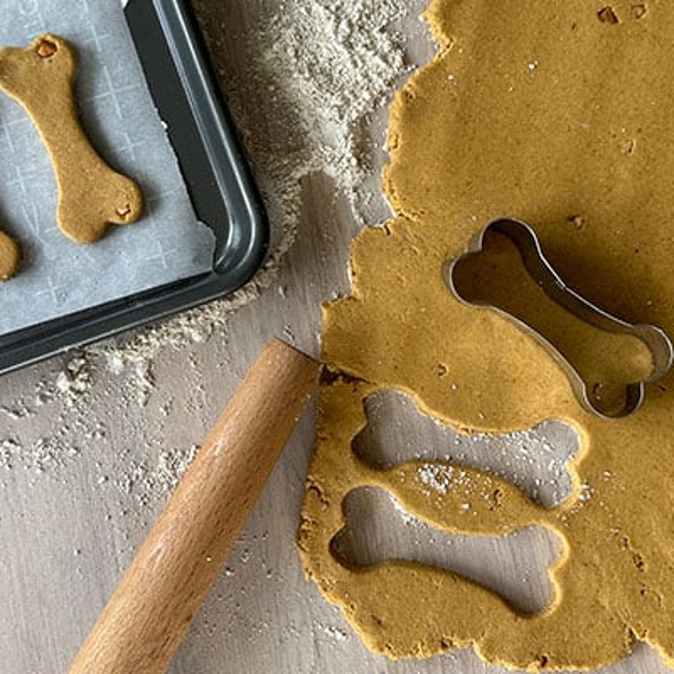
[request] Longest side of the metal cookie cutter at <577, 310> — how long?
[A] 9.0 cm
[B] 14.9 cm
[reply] [A]
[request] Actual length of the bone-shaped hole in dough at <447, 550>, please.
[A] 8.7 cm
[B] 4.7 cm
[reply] [A]
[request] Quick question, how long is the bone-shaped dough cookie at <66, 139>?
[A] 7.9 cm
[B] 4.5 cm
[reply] [A]
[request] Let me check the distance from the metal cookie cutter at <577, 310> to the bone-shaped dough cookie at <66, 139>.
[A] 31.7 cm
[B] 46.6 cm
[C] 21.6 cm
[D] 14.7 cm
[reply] [C]
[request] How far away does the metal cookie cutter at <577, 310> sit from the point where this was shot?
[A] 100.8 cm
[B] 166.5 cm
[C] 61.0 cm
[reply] [C]
